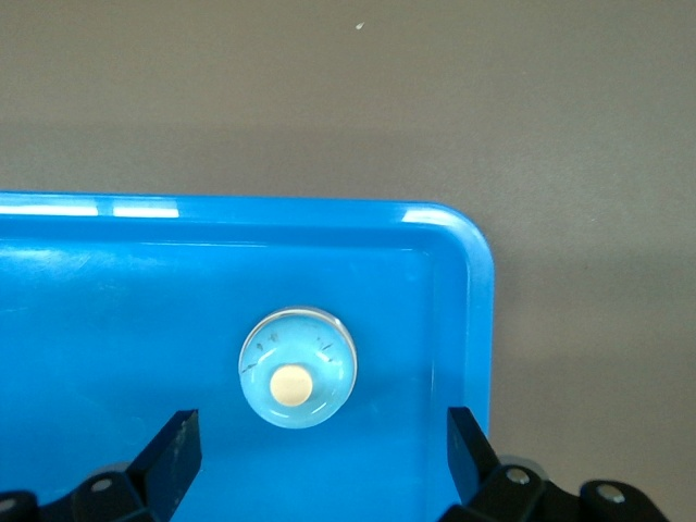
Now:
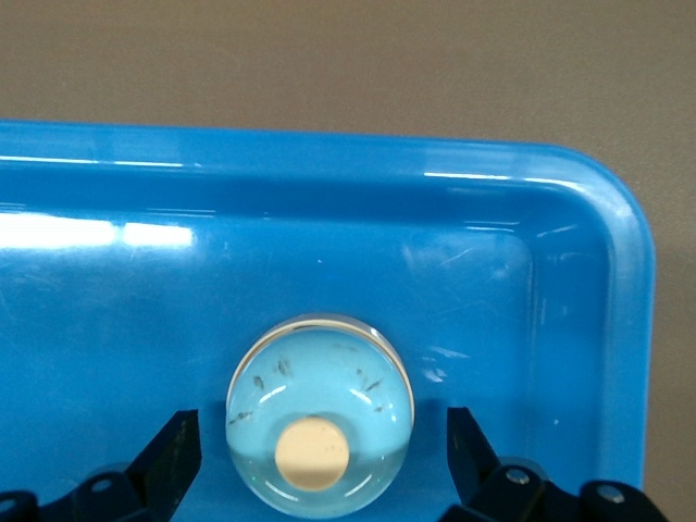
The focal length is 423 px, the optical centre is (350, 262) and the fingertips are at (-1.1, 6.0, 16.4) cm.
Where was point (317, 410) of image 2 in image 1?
[294, 361]
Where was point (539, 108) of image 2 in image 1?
[438, 169]
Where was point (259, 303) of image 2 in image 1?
[258, 300]
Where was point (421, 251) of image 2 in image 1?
[360, 264]
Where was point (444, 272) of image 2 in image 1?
[375, 277]
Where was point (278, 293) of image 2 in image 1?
[270, 293]
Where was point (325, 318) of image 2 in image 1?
[300, 308]
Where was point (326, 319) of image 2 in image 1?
[301, 309]
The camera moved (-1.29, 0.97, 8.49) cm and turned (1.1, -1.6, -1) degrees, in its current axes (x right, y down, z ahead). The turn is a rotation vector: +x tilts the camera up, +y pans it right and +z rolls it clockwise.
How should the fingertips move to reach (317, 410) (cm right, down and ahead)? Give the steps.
Match in image 1: (294, 361)
Lens distortion: small
Corrected for the turn = (294, 361) rotated by (-1.1, 1.6, 1) degrees = (304, 368)
Shift in y = 368 - 410 = -42 px
Pixels from centre = 368 - 262 = 106 px
Depth = (focal length × move down - pixels from centre × move ahead) / shift = (423 × 0.97 - 106 × 8.49) / (-42) = (410.31 - 899.94) / (-42) = -489.63 / (-42) = 11.7 cm
Right of the camera = (x - centre x) × depth / focal length = (317 - 350) × 11.7 / 423 = -0.9 cm
Down from the camera = (y - centre y) × depth / focal length = (410 - 262) × 11.7 / 423 = 4.1 cm
From the fingertips = (right, down, depth) - fingertips = (-0.9, 4.1, 11.7) - (-1.1, 6.0, 16.4) = (0.2, -1.9, -4.7) cm
Between the fingers? no
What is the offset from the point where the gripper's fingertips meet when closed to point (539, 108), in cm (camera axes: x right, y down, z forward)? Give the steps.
Match in image 1: (438, 169)
Lens distortion: small
Corrected for the turn = (438, 169) rotated by (-1.1, 1.6, 1) degrees = (452, 179)
Shift in x = 452 - 539 = -87 px
Pixels from centre = 452 - 350 = 102 px
Depth = (focal length × move right - pixels from centre × move ahead) / shift = (423 × (-1.29) - 102 × 8.49) / (-87) = (-545.67 - 865.98) / (-87) = -1411.65 / (-87) = 16.2 cm
Right of the camera = (x - centre x) × depth / focal length = (539 - 350) × 16.2 / 423 = 7.2 cm
Down from the camera = (y - centre y) × depth / focal length = (108 - 262) × 16.2 / 423 = -5.9 cm
From the fingertips = (right, down, depth) - fingertips = (7.2, -5.9, 16.2) - (-1.1, 6.0, 16.4) = (8.3, -11.9, -0.2) cm
Between the fingers? no
